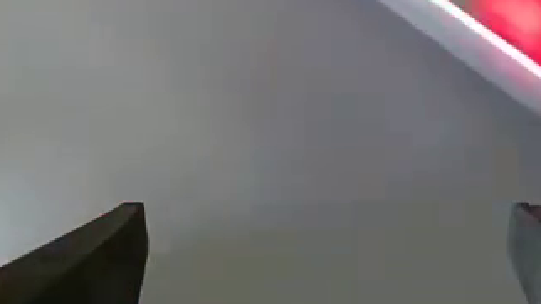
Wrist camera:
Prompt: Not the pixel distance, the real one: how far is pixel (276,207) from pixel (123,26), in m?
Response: roughly 0.110 meters

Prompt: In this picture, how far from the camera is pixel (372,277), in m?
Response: roughly 0.224 meters

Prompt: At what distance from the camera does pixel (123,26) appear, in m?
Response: roughly 0.253 meters

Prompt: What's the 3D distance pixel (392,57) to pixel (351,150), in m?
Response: roughly 0.042 meters

